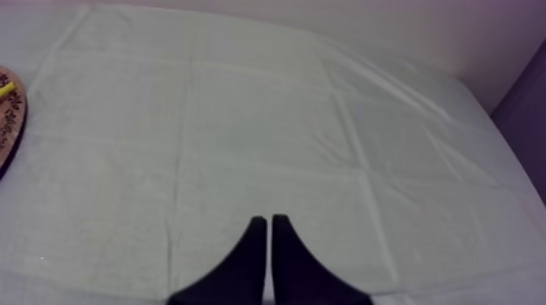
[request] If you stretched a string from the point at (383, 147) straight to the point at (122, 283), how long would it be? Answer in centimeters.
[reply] 36.5 cm
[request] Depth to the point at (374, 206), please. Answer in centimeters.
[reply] 34.8 cm
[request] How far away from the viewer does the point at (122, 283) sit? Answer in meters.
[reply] 0.220 m
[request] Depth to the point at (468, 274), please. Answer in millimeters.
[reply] 308 mm
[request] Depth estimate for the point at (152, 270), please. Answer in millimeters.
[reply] 236 mm
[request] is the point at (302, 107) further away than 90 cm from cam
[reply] nope
